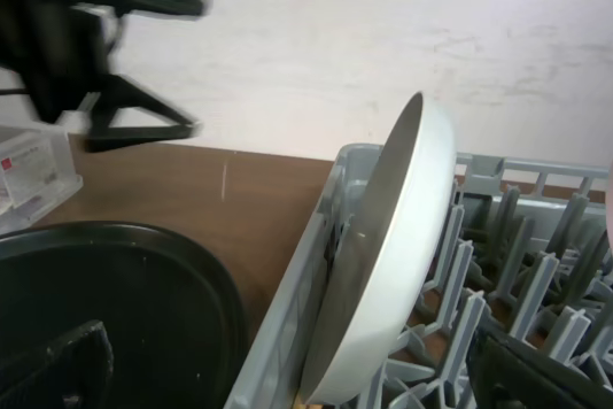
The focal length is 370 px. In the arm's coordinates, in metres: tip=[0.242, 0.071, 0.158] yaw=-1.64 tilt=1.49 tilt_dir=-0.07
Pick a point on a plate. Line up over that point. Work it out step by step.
Plate: pixel (385, 253)
Spot straight below the gripper: below the image
Error right in the image ≈ 0.039 m
Error up in the image ≈ 0.050 m
Image right, in the arm's axes = (cos(yaw), sin(yaw)) = (cos(-1.64), sin(-1.64)) = (-0.069, -0.998)
Image up, in the arm's axes = (-sin(yaw), cos(yaw)) = (0.998, -0.069)
Move = error right × image right + error up × image up = 0.039 × (-0.069, -0.998) + 0.050 × (0.998, -0.069) = (0.047, -0.042) m
Goal = tip + move = (0.242, 0.071) + (0.047, -0.042) = (0.289, 0.029) m
Length of the move = √(0.047² + (-0.042)²) = 0.063 m
Already lined up (within 0.02 m)? 0.063 ≥ 0.02, so no
